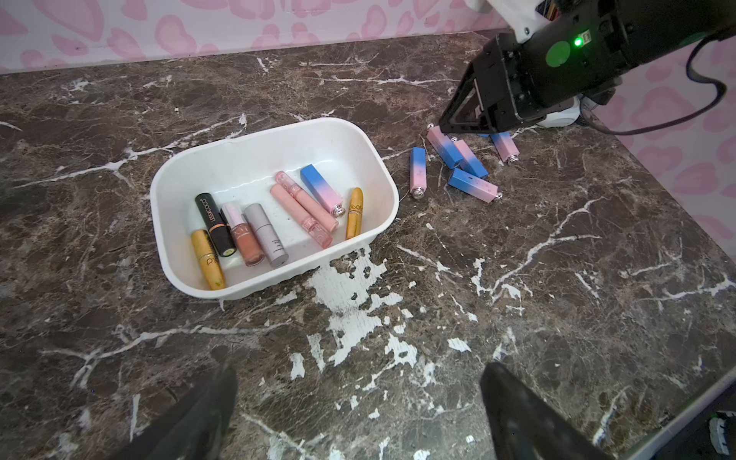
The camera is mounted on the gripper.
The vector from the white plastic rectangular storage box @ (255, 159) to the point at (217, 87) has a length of 18.9 centimeters.
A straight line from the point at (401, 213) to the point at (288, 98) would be 26.4 centimeters long.
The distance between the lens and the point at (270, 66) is 46.0 centimeters.
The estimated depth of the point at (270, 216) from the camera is 33.5 centimeters.
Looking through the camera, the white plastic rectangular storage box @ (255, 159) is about 32.9 centimeters away.
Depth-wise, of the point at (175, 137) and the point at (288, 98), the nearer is the point at (175, 137).
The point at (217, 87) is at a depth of 42.0 centimeters.
